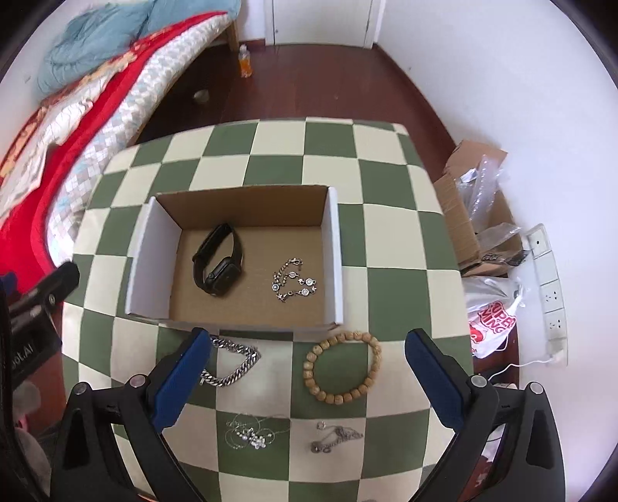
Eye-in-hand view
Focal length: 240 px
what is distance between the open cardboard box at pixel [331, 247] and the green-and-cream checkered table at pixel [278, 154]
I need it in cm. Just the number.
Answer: 18.6
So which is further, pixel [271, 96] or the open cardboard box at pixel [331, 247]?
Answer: pixel [271, 96]
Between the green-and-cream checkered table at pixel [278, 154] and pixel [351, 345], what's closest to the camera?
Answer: pixel [351, 345]
